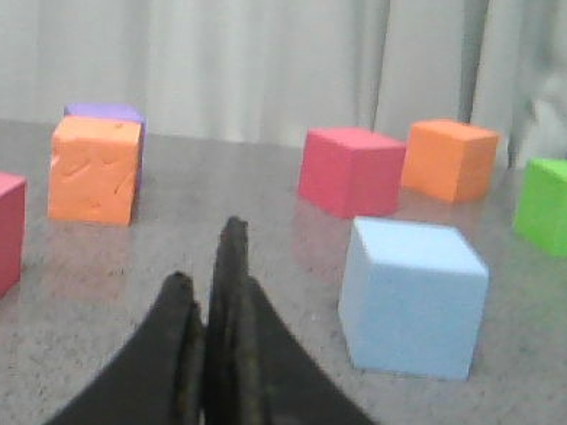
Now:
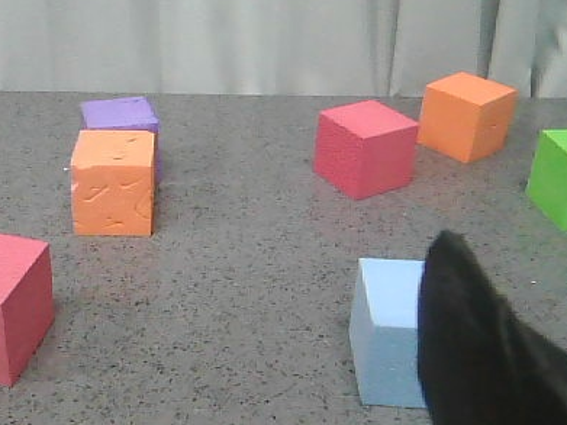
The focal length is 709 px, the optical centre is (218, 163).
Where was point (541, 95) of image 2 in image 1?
[519, 164]
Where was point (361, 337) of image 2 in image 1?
[354, 292]
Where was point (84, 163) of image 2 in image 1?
[68, 135]
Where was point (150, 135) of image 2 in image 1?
[136, 125]
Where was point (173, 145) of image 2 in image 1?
[155, 166]
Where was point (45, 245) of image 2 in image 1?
[22, 181]
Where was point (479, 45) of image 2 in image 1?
[459, 108]
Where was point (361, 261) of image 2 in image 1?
[356, 224]
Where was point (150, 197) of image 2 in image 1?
[131, 184]
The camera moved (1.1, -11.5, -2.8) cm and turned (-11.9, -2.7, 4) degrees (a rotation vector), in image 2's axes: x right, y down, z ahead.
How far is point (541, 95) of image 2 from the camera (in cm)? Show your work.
In image 1: (519, 164)
Lens distortion: small
Corrected for the turn = (519, 164) rotated by (11.9, 2.7, -4) degrees = (562, -10)
Parallax in y = -10 - 95 = -105 px
Pixels from centre = -10 - 163 = -173 px
Depth = (focal length × move down - pixels from centre × move ahead) / parallax = (709 × (-11.5) - (-173) × (-2.8)) / (-105) = (-8153.5 - 484.4) / (-105) = -8637.9 / (-105) = 82.3 cm
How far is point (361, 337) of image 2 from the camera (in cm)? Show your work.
In image 1: (354, 292)
Lens distortion: small
Corrected for the turn = (354, 292) rotated by (11.9, 2.7, -4) degrees = (390, 133)
Parallax in y = 133 - 337 = -204 px
Pixels from centre = 133 - 163 = -30 px
Depth = (focal length × move down - pixels from centre × move ahead) / parallax = (709 × (-11.5) - (-30) × (-2.8)) / (-204) = (-8153.5 - 84) / (-204) = -8237.5 / (-204) = 40.4 cm
